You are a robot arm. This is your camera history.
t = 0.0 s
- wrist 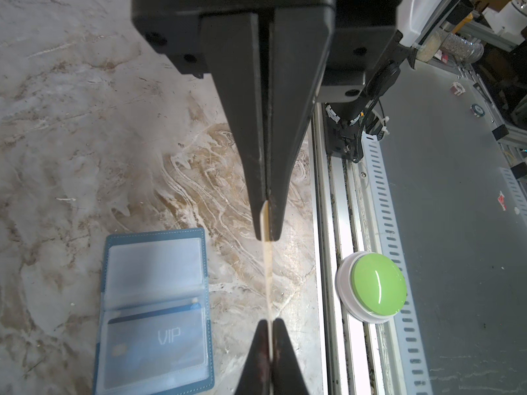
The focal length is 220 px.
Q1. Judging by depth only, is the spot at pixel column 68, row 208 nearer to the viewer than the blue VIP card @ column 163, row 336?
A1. no

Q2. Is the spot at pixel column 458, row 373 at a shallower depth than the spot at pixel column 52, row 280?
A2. no

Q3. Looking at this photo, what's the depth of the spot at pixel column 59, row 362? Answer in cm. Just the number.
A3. 20.0

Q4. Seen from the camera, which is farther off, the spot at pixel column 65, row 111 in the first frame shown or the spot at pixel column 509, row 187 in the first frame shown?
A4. spot at pixel column 509, row 187 in the first frame shown

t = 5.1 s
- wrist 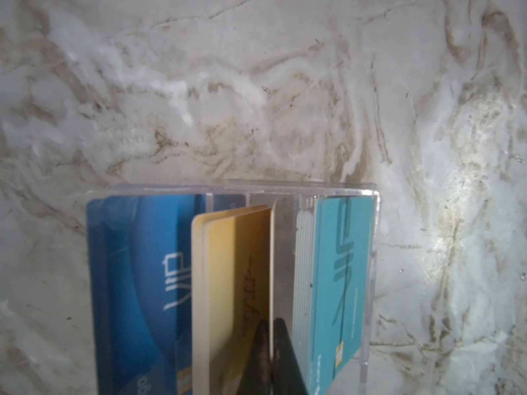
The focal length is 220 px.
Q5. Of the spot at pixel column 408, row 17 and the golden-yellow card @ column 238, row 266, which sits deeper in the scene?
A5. spot at pixel column 408, row 17

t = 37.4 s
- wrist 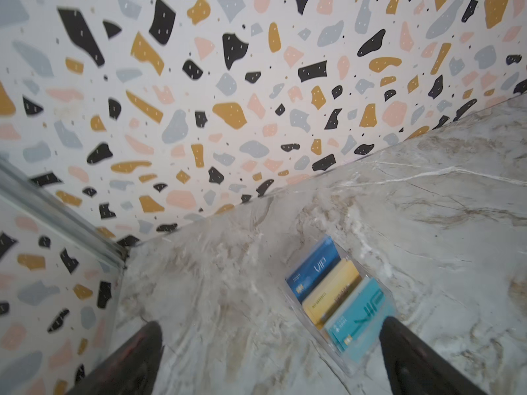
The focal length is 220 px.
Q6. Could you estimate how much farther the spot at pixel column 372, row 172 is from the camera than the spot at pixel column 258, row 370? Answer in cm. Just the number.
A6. 17.0

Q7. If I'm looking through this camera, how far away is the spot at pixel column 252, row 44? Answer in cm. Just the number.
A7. 34.7

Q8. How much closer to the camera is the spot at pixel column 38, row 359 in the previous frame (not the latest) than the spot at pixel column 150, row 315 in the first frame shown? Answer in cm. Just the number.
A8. 5.9

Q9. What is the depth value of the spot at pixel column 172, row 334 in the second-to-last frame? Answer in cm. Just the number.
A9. 8.8

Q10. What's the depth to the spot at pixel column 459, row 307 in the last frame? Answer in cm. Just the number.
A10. 28.1

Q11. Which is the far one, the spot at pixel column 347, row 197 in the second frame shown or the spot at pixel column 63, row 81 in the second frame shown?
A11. spot at pixel column 63, row 81 in the second frame shown

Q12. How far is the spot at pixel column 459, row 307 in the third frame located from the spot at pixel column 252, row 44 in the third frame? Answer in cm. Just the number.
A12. 45.2

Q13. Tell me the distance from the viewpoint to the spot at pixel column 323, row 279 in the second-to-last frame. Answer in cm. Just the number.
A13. 8.9

